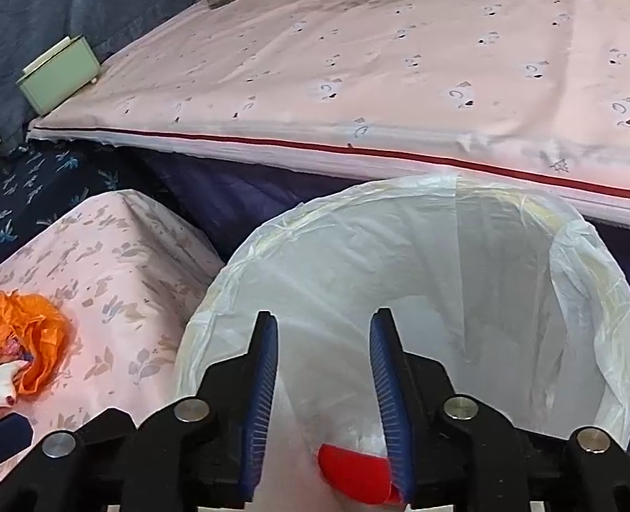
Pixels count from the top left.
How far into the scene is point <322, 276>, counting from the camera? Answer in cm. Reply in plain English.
33.4 centimeters.
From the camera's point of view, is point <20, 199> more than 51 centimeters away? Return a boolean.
true
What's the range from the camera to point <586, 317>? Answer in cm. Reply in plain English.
It's 19.5 centimeters away.
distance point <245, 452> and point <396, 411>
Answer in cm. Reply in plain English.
About 3.2 centimeters apart.
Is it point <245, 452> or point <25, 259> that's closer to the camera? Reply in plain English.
Point <245, 452> sits closer.
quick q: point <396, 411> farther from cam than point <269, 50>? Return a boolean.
false
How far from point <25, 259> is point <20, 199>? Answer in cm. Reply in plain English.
My estimate is 37.5 centimeters.
